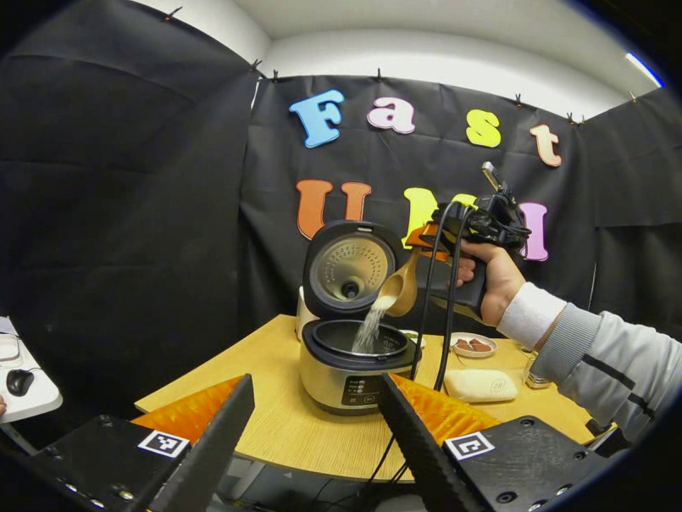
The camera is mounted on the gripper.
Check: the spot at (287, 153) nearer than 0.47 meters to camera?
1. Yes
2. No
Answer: 2
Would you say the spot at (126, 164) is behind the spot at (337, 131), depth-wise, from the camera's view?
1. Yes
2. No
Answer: 2
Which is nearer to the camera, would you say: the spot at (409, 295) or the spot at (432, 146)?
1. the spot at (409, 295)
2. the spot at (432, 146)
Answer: 1
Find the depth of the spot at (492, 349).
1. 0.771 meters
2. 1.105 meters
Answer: 1
